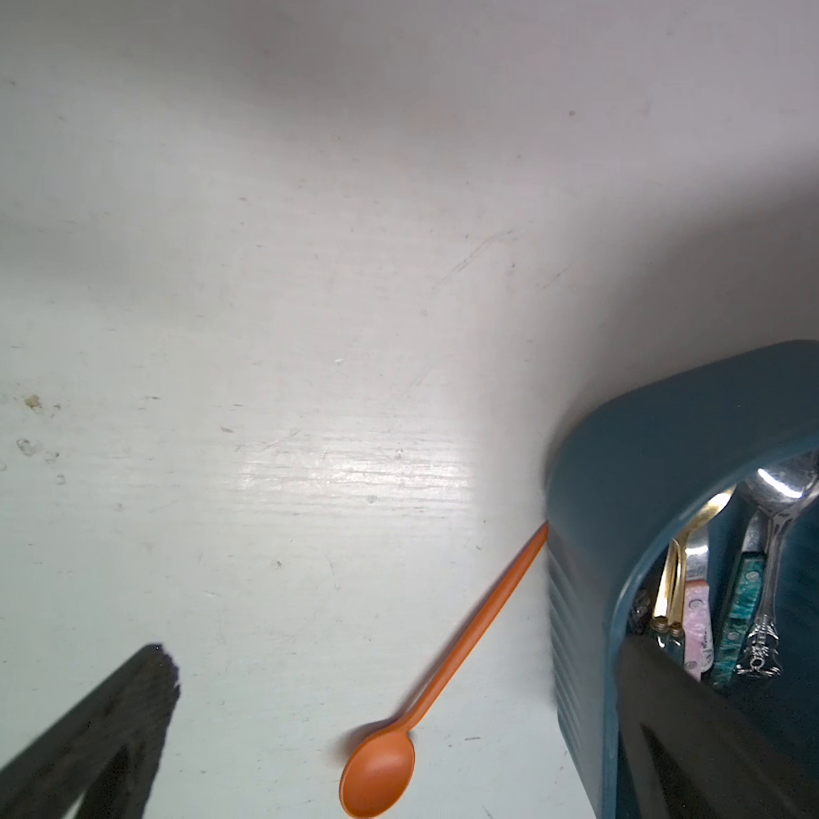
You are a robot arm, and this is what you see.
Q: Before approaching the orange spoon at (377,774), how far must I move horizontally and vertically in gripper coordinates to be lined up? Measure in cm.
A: Left: 1.3 cm, down: 18.6 cm.
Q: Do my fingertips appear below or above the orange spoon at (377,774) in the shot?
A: Above.
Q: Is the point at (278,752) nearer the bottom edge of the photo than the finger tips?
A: Yes.
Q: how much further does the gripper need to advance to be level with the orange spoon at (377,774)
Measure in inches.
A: 2.8 in.
